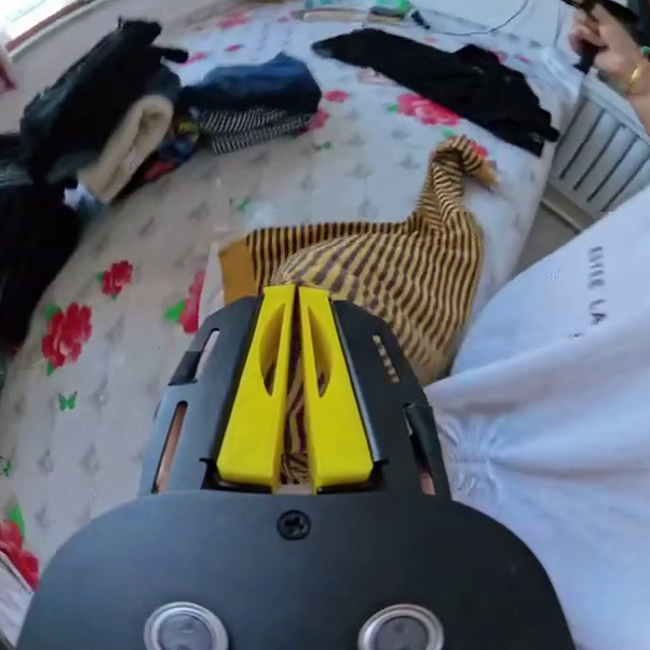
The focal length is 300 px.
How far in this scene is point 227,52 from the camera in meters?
0.936

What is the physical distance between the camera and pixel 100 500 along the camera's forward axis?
38.7cm

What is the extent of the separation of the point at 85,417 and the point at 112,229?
0.427m

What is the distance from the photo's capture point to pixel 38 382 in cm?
45.3

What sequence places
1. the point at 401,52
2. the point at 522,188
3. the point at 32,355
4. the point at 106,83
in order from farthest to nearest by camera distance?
the point at 401,52, the point at 522,188, the point at 32,355, the point at 106,83

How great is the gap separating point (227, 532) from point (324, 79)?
111.5cm

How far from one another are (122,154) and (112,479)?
63.8 cm

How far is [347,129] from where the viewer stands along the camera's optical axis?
67.6cm

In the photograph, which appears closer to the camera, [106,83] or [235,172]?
[106,83]

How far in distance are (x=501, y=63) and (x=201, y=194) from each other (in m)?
1.314

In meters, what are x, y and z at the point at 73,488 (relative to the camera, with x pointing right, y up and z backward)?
(-0.439, -0.314, -0.388)

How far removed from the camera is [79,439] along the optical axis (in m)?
0.421

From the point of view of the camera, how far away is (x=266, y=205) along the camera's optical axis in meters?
0.582

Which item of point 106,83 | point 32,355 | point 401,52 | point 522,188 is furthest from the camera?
point 401,52

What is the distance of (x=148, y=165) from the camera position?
0.592m

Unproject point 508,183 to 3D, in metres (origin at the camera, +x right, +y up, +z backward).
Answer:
(0.446, 0.323, -0.602)

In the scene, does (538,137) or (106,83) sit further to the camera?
(538,137)

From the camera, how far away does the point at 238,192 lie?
1.968 feet

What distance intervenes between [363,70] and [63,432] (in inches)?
51.39

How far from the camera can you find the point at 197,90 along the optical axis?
0.487 m

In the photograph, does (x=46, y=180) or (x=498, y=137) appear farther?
(x=498, y=137)

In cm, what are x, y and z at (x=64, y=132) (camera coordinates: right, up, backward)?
(-48.1, 34.2, -35.2)

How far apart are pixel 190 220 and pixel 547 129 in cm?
104.5
